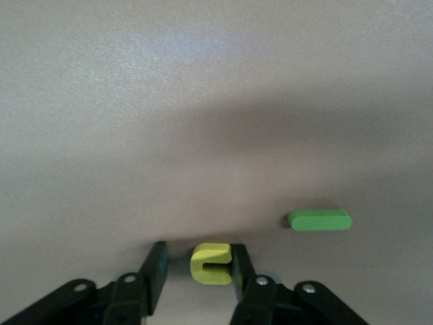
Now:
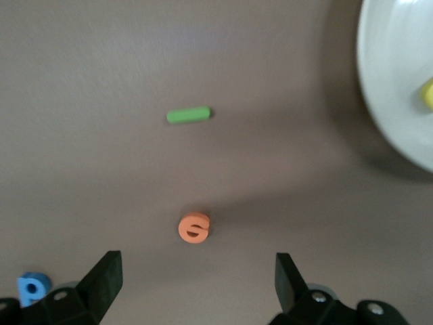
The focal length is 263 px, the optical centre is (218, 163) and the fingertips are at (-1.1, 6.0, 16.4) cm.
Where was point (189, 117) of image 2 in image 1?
[323, 227]
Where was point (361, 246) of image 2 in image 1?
out of view
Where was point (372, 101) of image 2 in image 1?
out of view
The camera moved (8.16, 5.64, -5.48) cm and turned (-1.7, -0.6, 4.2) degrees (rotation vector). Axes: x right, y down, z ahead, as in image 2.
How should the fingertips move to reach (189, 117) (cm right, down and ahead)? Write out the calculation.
Same point in image 1: (323, 227)
Lens distortion: small
Without the rotation = (323, 227) rotated by (1.7, 0.6, -4.2) degrees = (330, 211)
Shift in x = 330 - 189 = 141 px
Pixels from centre = 330 - 218 = 112 px
Depth = (focal length * move right - pixels from centre * move ahead) / shift = (263 * 8.16 - 112 * (-5.48)) / 141 = (2146.08 - (-613.76)) / 141 = 2759.84 / 141 = 19.6 cm
Right of the camera = (x - centre x) * depth / focal length = (189 - 218) * 19.6 / 263 = -2.2 cm
Down from the camera = (y - centre y) * depth / focal length = (117 - 163) * 19.6 / 263 = -3.4 cm
From the fingertips = (right, down, depth) - fingertips = (-2.2, -3.4, 19.6) - (-1.1, 6.0, 16.4) = (-1.1, -9.4, 3.2) cm
Would the fingertips close on that exact spot? no
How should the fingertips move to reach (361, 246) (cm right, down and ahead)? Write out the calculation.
Same point in image 1: out of view, so can't triangulate
Depth by eye: about 22.4 cm
Right of the camera: about 12.4 cm
Down from the camera: about 7.2 cm
From the fingertips = (right, down, depth) - fingertips = (12.4, 7.2, 22.4) - (-1.1, 6.0, 16.4) = (13.5, 1.2, 6.0) cm
Would the fingertips close on that exact spot? no
